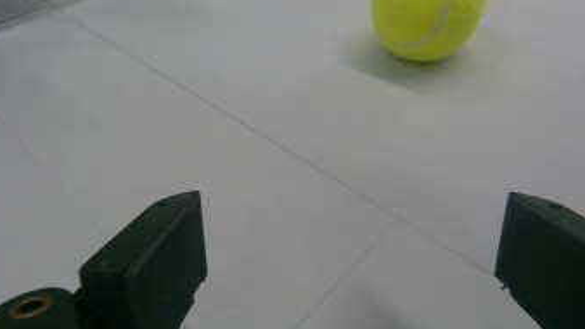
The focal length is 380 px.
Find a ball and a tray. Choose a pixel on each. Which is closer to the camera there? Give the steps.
Ball: pixel (428, 18), depth ≈ 20.6 cm
Tray: pixel (9, 4), depth ≈ 33.5 cm
Depths: 20.6 < 33.5
Closer to the camera: ball
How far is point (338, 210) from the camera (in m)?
0.173
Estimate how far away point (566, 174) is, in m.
0.180
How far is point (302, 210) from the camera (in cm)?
17.4
